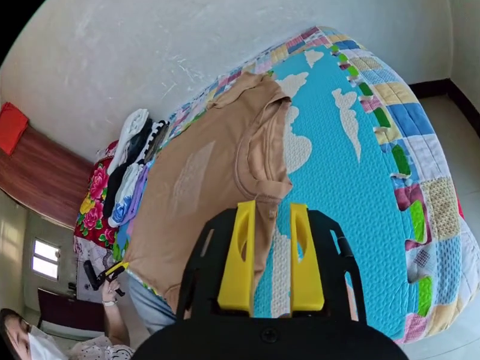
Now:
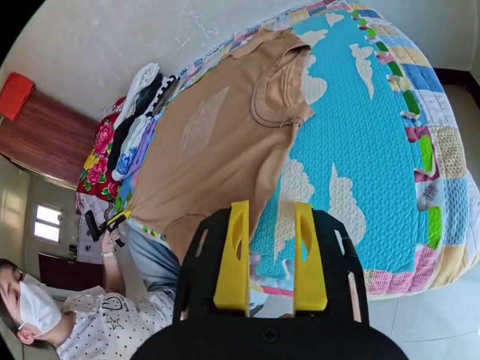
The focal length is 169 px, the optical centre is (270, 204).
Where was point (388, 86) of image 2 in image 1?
[375, 142]
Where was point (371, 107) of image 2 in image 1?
[359, 172]
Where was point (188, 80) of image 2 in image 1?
[177, 126]
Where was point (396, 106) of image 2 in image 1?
[385, 167]
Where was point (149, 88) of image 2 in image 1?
[140, 135]
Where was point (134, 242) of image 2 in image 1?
[135, 290]
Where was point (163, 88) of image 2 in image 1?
[153, 134]
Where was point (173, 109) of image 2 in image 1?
[163, 159]
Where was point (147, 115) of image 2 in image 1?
[139, 162]
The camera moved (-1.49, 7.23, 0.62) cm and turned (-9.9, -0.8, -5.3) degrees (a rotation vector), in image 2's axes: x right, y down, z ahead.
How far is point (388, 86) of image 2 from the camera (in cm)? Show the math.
Same point in image 1: (375, 142)
Lens distortion: too large to triangulate
Estimated depth: about 18.8 cm
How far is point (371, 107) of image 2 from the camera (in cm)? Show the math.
Same point in image 1: (359, 172)
Lens distortion: too large to triangulate
Estimated depth: about 19.9 cm
